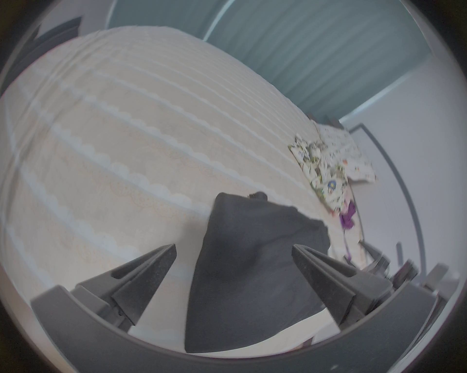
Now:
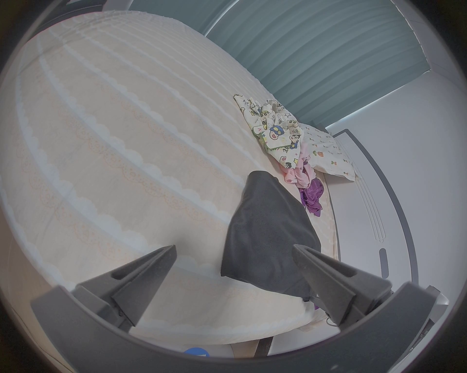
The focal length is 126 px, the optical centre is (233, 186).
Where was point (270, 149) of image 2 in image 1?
[328, 203]
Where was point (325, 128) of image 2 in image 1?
[340, 122]
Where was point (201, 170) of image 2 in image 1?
hidden
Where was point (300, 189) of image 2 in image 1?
[341, 216]
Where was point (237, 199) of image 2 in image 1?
hidden
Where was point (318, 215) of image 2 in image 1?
[350, 228]
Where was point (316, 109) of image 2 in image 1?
[329, 103]
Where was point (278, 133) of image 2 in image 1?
[333, 187]
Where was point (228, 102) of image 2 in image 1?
[291, 162]
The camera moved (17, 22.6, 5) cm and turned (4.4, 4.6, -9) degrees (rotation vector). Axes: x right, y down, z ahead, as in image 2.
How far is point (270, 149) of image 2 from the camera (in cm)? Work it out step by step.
In image 1: (328, 203)
Lens distortion: too large to triangulate
Estimated depth ≈ 32.8 cm
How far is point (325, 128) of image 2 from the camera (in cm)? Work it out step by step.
In image 1: (340, 122)
Lens distortion: too large to triangulate
Estimated depth ≈ 126.8 cm
